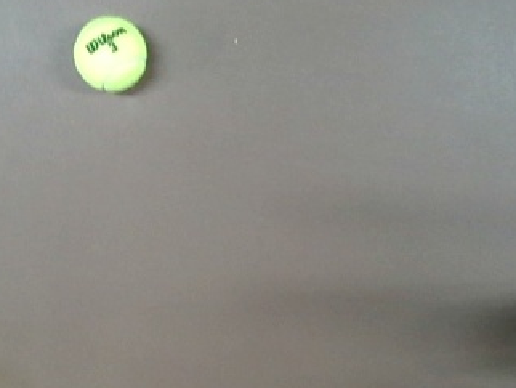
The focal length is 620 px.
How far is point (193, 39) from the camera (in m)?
0.619
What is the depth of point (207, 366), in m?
0.694
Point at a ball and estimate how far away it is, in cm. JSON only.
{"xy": [109, 52], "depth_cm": 56.4}
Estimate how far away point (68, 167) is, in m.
0.651
